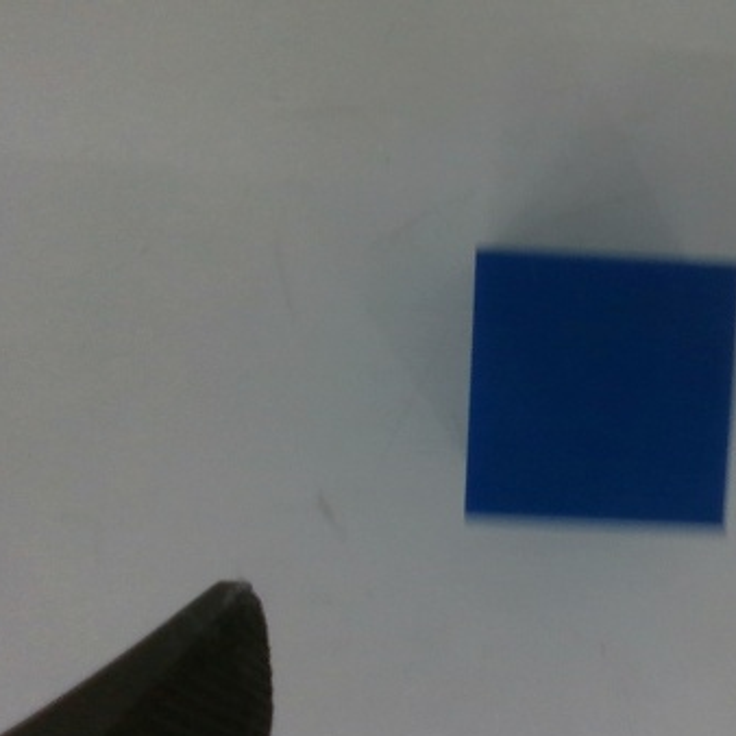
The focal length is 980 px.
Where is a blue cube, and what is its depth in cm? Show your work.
Position in the image: (606, 390)
Edges: (595, 523), (608, 255)
Apparent size = √((608 − 595)² + (523 − 255)²) = 268 px
True size ≈ 5.1 cm
Distance from the camera = focal length × true size / apparent size = 980 × 5.1 / 268 = 18.6 cm
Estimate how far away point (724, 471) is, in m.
0.19
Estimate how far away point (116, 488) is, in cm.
23.7
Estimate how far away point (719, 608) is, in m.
0.24
